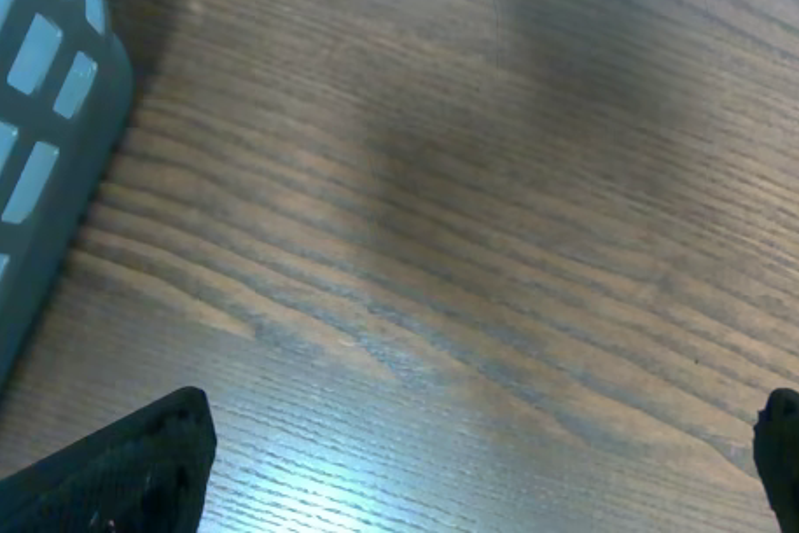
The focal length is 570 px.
gripper tip distance to the grey plastic lattice basket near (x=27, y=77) ... 16.1cm
